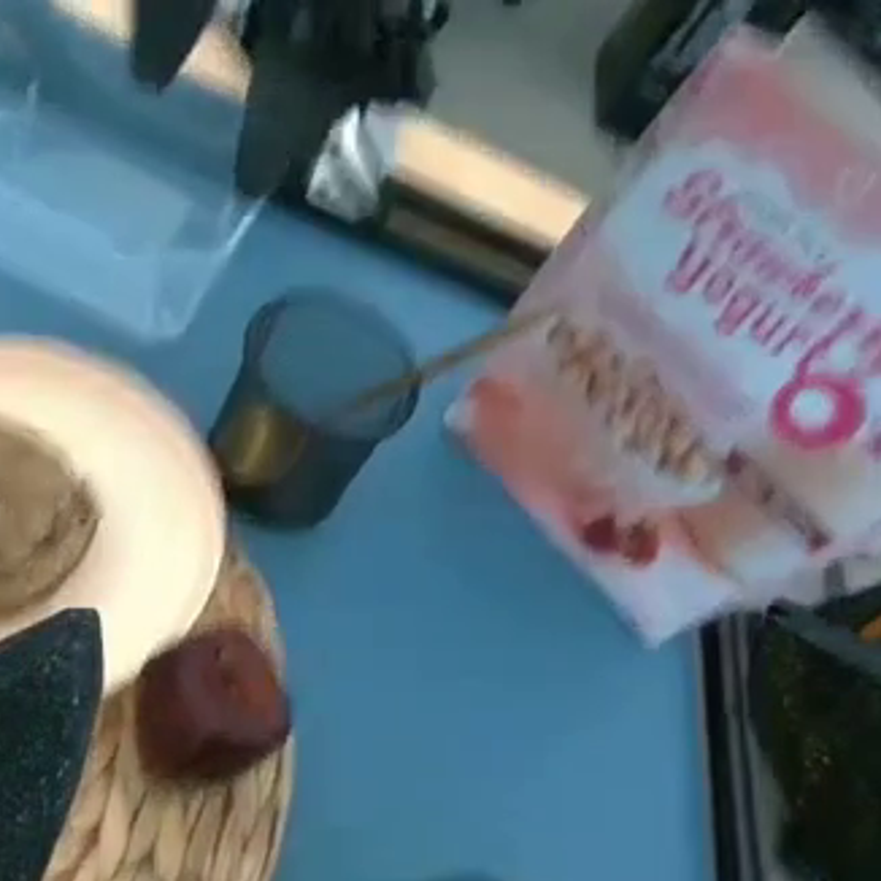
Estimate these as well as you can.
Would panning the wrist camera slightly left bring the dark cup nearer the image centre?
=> yes
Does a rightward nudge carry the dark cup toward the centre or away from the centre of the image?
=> toward the centre
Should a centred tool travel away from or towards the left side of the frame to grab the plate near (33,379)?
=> towards
